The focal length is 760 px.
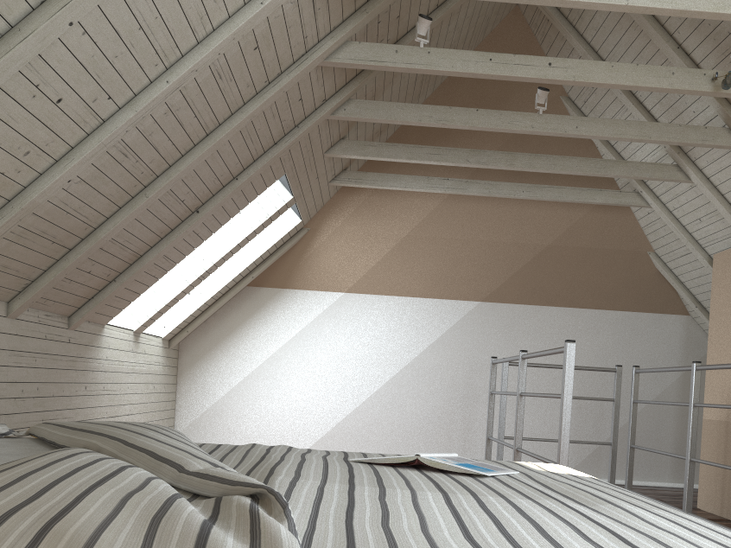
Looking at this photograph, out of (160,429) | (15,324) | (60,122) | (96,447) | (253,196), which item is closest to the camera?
(96,447)

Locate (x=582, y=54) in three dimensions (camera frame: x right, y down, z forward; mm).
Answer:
(1201, -1197, 4391)

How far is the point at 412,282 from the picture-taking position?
5598mm

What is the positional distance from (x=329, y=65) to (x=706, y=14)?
138 cm

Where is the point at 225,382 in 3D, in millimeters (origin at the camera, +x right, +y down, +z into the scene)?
(-1024, 793, 5558)

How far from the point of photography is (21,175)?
231cm

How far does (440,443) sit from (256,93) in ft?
10.7

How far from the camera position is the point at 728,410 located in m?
4.16

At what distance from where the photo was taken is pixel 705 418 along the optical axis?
4436 mm

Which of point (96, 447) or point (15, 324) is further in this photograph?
point (15, 324)

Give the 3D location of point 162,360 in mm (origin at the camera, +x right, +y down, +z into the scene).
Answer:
(-1368, 587, 5152)

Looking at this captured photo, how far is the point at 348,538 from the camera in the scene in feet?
2.47

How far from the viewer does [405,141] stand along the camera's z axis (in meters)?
5.11

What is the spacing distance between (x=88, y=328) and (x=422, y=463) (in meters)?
2.79

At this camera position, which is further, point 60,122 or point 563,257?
point 563,257

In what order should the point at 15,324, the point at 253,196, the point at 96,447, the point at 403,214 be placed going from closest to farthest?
the point at 96,447
the point at 15,324
the point at 253,196
the point at 403,214

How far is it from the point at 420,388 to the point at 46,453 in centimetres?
462

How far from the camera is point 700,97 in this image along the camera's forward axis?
3.85 m

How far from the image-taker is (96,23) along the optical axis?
2.02 metres

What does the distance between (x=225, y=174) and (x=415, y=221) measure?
2109 millimetres

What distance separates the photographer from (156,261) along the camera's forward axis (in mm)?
3777

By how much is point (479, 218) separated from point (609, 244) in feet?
3.11

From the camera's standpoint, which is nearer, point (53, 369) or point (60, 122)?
point (60, 122)
